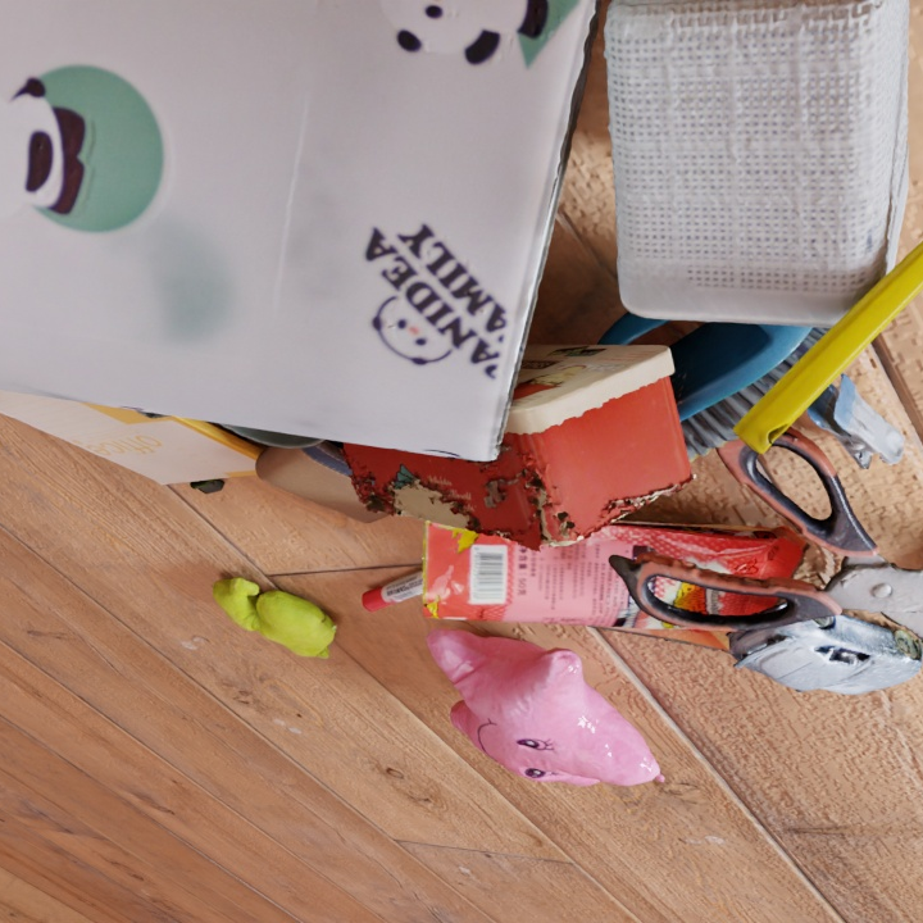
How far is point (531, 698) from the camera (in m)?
0.800
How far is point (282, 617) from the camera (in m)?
0.918
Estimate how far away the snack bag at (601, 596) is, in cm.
68.0
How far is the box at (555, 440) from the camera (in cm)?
53.6
